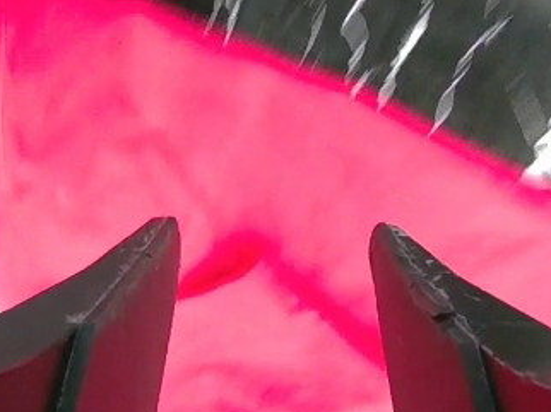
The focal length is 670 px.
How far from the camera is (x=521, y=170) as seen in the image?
11.57 inches

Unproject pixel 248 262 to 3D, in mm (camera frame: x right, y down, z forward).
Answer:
(-10, 22, 265)

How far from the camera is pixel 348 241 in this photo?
279 millimetres

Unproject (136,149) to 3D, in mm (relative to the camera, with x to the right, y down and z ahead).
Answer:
(-50, -20, 239)

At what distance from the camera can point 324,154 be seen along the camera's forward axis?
0.266 m

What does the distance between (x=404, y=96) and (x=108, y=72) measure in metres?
0.118

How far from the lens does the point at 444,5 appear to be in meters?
0.262

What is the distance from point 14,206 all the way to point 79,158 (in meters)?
0.027

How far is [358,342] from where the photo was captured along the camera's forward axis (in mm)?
288

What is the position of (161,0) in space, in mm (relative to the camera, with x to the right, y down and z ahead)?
(-41, -74, 237)

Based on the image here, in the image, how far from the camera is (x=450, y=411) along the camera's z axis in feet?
0.293

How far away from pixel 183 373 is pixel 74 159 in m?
0.098

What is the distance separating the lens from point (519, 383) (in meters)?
0.065

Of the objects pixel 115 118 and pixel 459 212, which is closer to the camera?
pixel 115 118

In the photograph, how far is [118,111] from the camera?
9.22 inches

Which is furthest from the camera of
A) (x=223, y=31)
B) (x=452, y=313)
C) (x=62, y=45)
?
(x=223, y=31)

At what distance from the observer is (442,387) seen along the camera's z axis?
0.093 metres

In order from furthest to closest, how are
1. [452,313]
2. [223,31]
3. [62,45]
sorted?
[223,31] > [62,45] > [452,313]

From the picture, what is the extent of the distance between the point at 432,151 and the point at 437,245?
4.2 cm

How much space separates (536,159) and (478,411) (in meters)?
0.240

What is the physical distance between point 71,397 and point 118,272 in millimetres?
34

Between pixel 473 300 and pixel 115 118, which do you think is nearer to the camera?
pixel 473 300

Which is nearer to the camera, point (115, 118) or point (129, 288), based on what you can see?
point (129, 288)
